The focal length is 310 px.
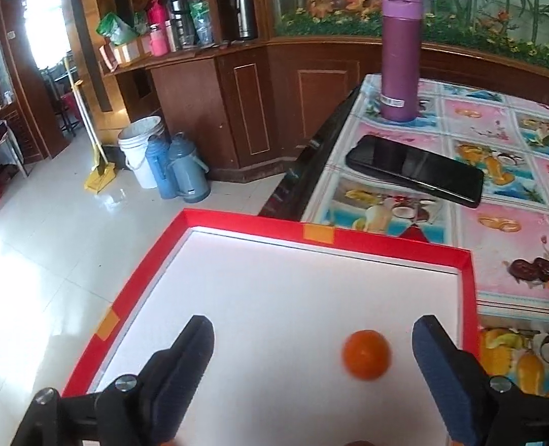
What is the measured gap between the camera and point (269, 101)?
4.776 ft

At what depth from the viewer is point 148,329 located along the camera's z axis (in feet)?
0.756

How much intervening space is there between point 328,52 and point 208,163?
87.2 centimetres

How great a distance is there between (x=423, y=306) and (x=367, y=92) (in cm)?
44.7

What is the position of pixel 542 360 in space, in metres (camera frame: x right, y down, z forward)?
(0.207, 0.108, 0.158)

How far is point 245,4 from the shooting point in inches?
48.25

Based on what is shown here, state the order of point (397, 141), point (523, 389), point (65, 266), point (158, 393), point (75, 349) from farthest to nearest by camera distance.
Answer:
1. point (65, 266)
2. point (75, 349)
3. point (397, 141)
4. point (523, 389)
5. point (158, 393)

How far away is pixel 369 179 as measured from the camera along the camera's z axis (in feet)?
1.152

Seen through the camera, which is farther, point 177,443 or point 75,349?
point 75,349

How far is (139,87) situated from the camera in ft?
5.792

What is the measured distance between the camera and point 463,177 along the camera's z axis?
1.046 ft

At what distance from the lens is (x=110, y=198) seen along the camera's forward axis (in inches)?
73.15

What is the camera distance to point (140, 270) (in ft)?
0.817

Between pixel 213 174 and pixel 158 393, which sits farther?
pixel 213 174

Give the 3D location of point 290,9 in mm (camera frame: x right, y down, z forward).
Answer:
(44, -976, 1182)

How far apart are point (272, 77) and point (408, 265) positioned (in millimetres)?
1360

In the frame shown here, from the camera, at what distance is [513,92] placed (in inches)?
36.15

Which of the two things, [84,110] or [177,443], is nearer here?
[177,443]

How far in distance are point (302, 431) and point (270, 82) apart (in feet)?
4.820

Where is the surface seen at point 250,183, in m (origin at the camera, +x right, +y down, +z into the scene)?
(-0.129, -0.213, 1.679)

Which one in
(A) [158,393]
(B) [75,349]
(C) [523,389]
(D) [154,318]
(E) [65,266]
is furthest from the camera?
(E) [65,266]

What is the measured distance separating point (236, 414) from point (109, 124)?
7.235 ft

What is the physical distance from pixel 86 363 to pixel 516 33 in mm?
1586
